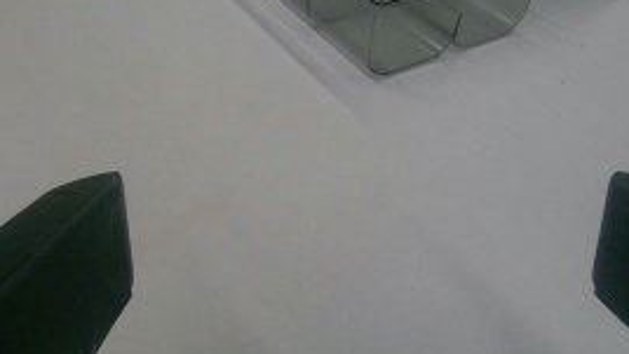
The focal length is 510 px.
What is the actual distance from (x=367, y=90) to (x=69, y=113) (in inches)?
5.64

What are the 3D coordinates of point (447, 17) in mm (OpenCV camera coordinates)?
(70, -84, 267)

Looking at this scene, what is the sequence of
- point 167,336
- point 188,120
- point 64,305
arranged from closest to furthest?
point 64,305 < point 167,336 < point 188,120

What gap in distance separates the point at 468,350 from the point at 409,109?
12.4 cm

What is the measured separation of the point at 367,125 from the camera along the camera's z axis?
0.241 metres

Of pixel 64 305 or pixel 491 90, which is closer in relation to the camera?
pixel 64 305

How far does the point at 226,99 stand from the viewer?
0.246 meters

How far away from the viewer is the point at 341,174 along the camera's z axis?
0.714 feet

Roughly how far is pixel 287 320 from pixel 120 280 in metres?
0.091

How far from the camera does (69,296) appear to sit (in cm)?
7.1

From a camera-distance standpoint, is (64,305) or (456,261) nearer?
(64,305)

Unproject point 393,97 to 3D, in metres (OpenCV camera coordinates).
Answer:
(0.040, -0.041, 0.259)

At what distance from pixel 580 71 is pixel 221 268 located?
23.5 centimetres

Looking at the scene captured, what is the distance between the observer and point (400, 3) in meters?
0.240

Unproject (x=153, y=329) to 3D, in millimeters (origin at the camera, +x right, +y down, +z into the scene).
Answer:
(-51, 48, 163)

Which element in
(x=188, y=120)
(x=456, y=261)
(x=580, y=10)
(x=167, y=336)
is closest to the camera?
(x=167, y=336)

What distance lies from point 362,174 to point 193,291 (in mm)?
86

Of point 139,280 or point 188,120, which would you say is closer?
point 139,280

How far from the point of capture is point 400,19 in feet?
0.816

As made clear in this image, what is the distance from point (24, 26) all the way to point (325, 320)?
234 mm

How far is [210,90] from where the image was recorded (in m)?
0.250

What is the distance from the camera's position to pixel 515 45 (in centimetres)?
30.5

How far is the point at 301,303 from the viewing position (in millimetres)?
173
